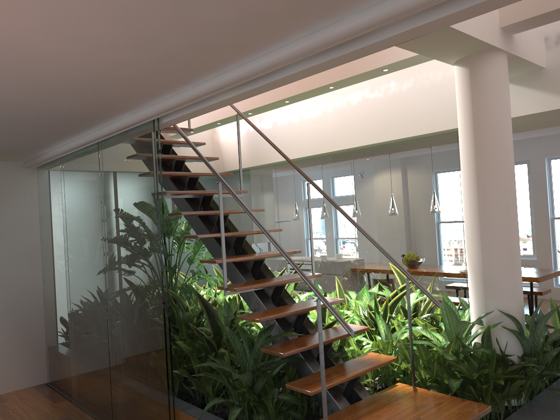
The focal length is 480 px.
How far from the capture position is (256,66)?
2.21 m

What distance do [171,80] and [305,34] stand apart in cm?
85

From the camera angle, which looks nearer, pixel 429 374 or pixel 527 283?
pixel 429 374

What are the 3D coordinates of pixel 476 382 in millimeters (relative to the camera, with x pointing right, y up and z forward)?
(1143, -1006, 2827)

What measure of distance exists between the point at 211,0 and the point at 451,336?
2449 mm

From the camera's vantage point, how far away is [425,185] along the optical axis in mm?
4469

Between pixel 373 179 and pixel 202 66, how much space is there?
9.56 feet

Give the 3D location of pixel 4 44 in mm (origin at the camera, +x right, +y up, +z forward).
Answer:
(-1083, 653, 1908)

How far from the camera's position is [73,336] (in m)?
4.41

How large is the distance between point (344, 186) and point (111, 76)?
10.5ft

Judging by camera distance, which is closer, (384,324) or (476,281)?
(476,281)

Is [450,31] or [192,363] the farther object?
[192,363]

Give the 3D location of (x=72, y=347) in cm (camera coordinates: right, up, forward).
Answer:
(-190, -126, 444)

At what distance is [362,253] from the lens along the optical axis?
5036 millimetres

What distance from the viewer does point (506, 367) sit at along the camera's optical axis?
115 inches

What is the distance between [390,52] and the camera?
3.64m

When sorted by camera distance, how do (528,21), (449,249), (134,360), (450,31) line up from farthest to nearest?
1. (449,249)
2. (134,360)
3. (528,21)
4. (450,31)

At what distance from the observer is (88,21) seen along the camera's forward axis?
1.74 m

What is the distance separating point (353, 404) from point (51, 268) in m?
3.55

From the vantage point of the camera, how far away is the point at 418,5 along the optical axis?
5.28 ft

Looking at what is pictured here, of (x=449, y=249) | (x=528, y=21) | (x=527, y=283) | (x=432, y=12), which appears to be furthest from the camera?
(x=527, y=283)

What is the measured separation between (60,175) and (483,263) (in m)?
3.79

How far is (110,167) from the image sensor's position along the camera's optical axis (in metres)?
3.68
